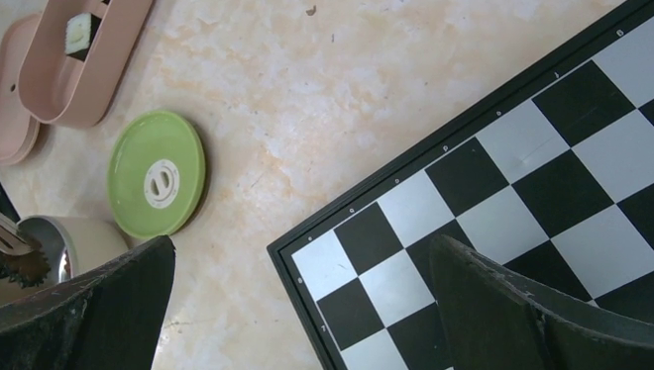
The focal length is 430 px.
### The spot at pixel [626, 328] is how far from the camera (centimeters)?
7.5 cm

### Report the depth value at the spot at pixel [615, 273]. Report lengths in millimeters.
218 mm

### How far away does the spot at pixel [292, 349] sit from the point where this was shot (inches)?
12.3 in

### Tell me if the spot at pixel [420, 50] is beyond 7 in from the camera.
yes

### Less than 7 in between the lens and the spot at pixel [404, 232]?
no

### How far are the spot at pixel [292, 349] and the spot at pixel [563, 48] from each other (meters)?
0.261 m

